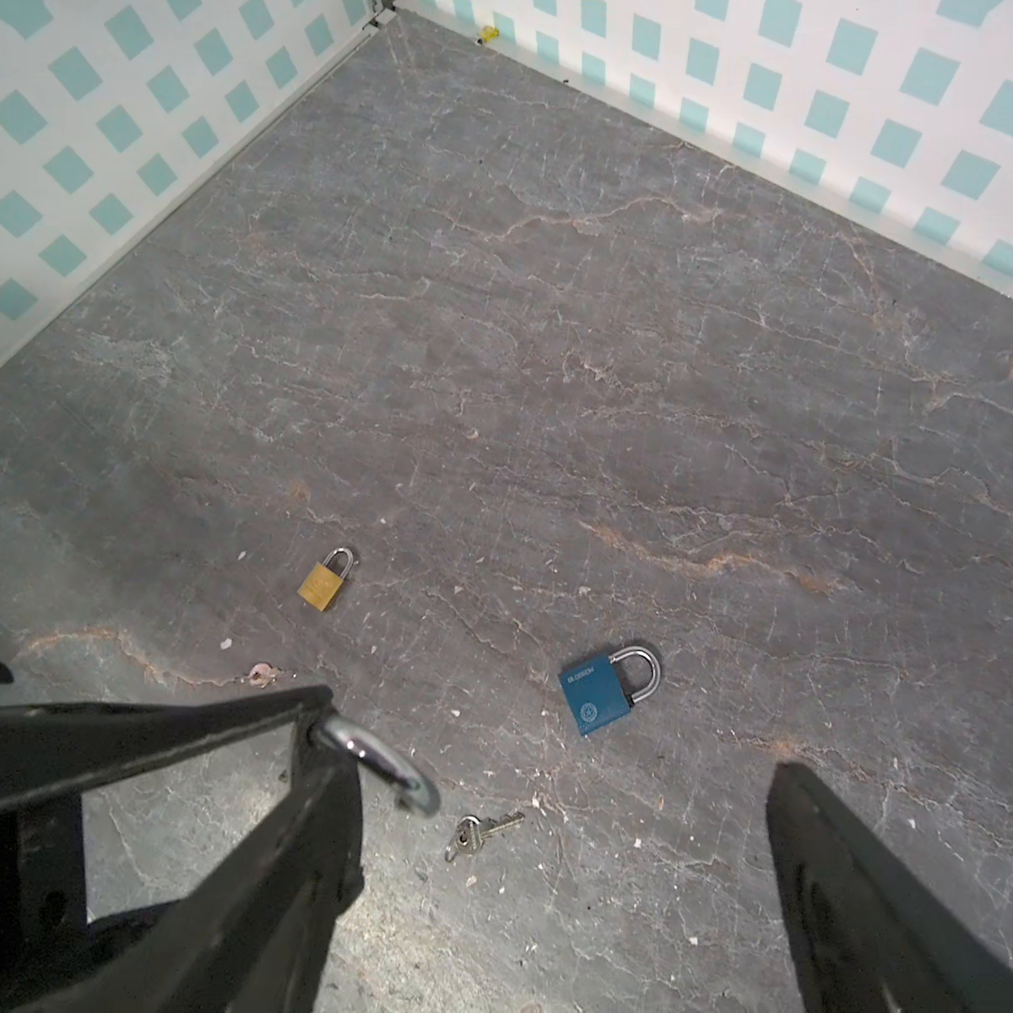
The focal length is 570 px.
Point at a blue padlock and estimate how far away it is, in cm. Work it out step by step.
Location: (598, 698)
Edges: (570, 706), (658, 659)
Apparent span = √((658 − 570)² + (706 − 659)²) = 100 px
Physical span ≈ 6.5 cm
Depth = focal length × physical span / apparent span = 570 × 6.5 / 100 = 37.0 cm
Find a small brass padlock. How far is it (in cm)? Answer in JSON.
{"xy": [322, 585], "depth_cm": 40.0}
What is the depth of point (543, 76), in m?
0.576
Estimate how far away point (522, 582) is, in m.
0.399
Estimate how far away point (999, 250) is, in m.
0.469
